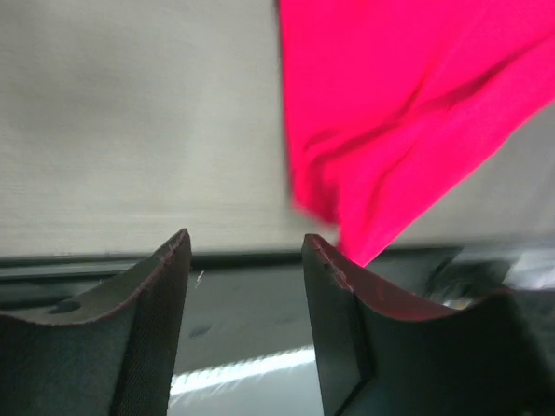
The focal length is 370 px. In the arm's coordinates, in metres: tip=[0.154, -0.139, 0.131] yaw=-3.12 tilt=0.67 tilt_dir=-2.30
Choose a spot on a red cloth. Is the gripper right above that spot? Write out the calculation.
Red cloth: pixel (417, 66)
Spot straight below the gripper: (167, 160)
Gap right in the picture ≈ 0.212 m
Gap up in the picture ≈ 0.053 m
Picture right, in the arm's axes = (cos(yaw), sin(yaw)) = (cos(-3.12), sin(-3.12)) = (-1.000, -0.022)
Picture up, in the arm's axes = (-sin(yaw), cos(yaw)) = (0.022, -1.000)
Move = gap right · picture right + gap up · picture up = 0.212 · (-1.000, -0.022) + 0.053 · (0.022, -1.000) = (-0.211, -0.058) m
Goal = tip + move = (0.154, -0.139) + (-0.211, -0.058) = (-0.057, -0.197) m
Length of the move = √((-0.211)² + (-0.058)²) = 0.219 m
Lined up (within 0.02 m)? 0.219 ≥ 0.02, so no
